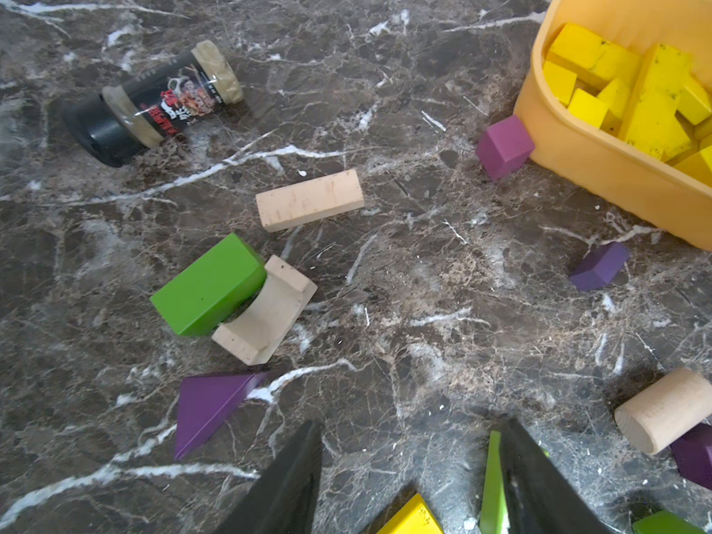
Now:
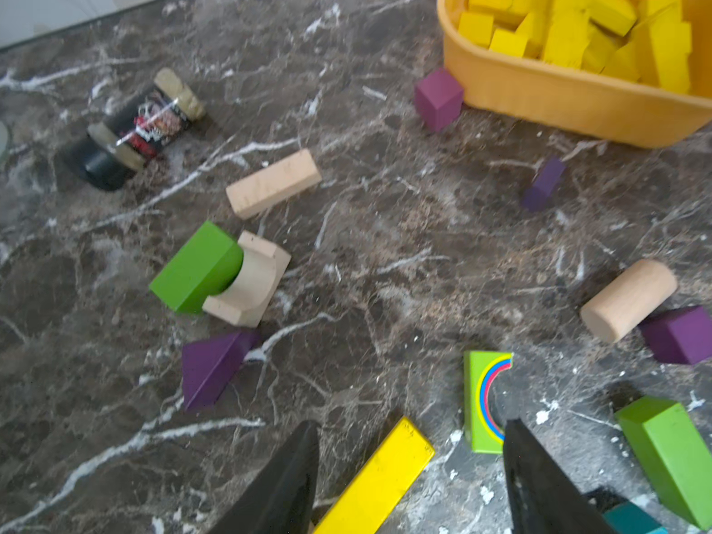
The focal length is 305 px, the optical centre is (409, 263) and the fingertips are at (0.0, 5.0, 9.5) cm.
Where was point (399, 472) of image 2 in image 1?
out of view
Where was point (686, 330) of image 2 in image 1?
out of view
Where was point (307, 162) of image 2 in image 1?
[353, 185]
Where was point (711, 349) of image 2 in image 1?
out of view
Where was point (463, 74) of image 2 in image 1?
[535, 128]
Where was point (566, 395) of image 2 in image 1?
[588, 496]
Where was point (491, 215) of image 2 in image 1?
[537, 285]
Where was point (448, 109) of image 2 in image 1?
[514, 162]
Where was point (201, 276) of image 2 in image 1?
[216, 299]
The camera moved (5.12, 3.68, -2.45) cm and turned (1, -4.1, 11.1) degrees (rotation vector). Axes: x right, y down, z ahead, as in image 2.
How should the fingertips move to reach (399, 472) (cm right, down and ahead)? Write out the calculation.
In image 1: out of view, so can't triangulate
Depth by eye ≈ 20.0 cm
Right of the camera ≈ -0.7 cm
Down from the camera ≈ 12.8 cm
Offset = (right, down, depth) − fingertips = (-0.7, 12.8, 20.0) − (0.0, 5.0, 9.5) = (-0.7, 7.8, 10.5) cm
Between the fingers? no
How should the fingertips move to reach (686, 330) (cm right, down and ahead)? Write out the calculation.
In image 1: out of view, so can't triangulate
Depth by eye ≈ 20.4 cm
Right of the camera ≈ 18.6 cm
Down from the camera ≈ 4.2 cm
Offset = (right, down, depth) − fingertips = (18.6, 4.2, 20.4) − (0.0, 5.0, 9.5) = (18.6, -0.8, 10.9) cm
Between the fingers? no
